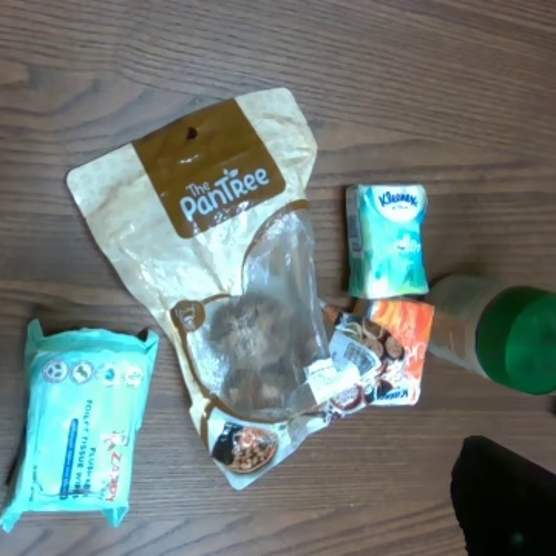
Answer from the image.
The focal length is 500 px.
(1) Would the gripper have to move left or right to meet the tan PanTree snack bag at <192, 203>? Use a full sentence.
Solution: To bring the tool in line with the tan PanTree snack bag at <192, 203>, nudge it left.
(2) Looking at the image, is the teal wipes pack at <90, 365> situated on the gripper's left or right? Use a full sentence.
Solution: Horizontally, the teal wipes pack at <90, 365> is offset from the gripper to the left.
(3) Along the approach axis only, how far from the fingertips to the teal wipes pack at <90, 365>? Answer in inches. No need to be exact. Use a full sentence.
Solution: Projected onto the approach axis, the distance from the fingertips to the teal wipes pack at <90, 365> comes to 7 in.
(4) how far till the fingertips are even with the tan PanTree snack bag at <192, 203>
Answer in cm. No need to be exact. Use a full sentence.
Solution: The forward distance from the fingertips along the tool axis to the tan PanTree snack bag at <192, 203> is 20 cm.
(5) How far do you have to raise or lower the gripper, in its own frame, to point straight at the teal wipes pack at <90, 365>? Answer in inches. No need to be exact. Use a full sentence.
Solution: The up/down move of the end effector in its own frame that lines it up with the teal wipes pack at <90, 365> is 4 in down.
